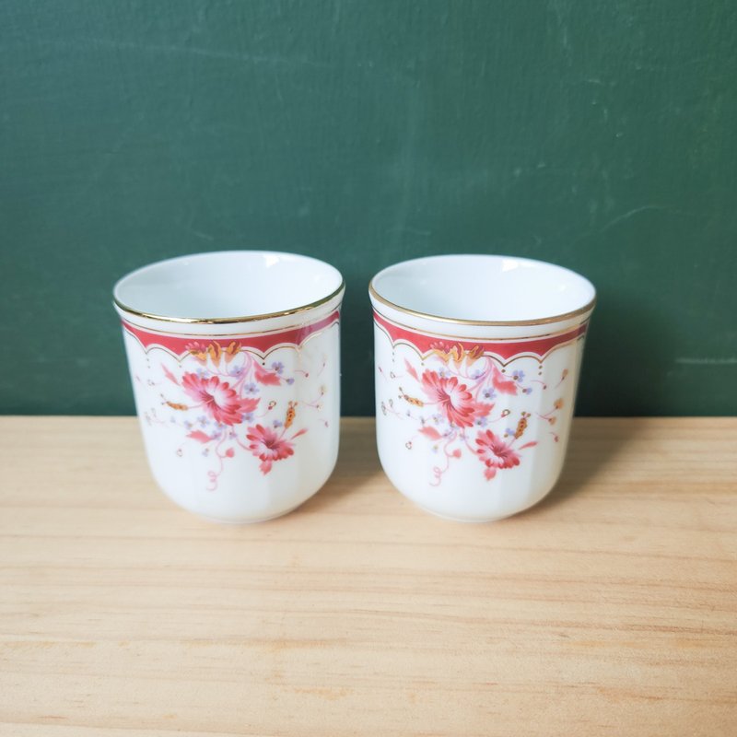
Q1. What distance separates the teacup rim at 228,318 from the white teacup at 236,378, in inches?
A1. 0.9 inches

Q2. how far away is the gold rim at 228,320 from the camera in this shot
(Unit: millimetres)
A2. 329 millimetres

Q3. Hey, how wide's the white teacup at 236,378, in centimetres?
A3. 7.1 centimetres

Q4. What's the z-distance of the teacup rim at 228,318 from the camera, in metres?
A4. 0.326 metres

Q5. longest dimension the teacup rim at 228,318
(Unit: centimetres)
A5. 7.8 centimetres

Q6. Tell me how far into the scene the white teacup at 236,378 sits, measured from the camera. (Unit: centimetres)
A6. 33.9 centimetres

